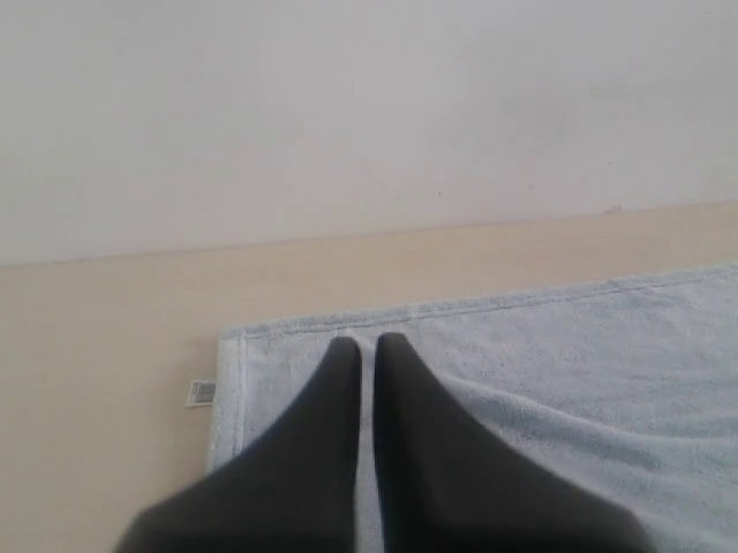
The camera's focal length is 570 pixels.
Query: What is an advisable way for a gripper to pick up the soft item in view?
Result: Pinch an edge or fold gently.
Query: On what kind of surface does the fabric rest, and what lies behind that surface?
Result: The fabric rests on a flat tan surface, with a plain pale wall-like area behind it.
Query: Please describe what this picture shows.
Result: The picture shows a light blue-grey towel with a small label at its edge, lying on a tan surface before a pale background, with two dark gripper fingers in the foreground.
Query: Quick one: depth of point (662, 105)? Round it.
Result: 66 centimeters.
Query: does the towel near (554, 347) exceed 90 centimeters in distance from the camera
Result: No.
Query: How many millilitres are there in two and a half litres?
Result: 2,500 millilitres
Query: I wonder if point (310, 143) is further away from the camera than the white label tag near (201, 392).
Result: Yes.
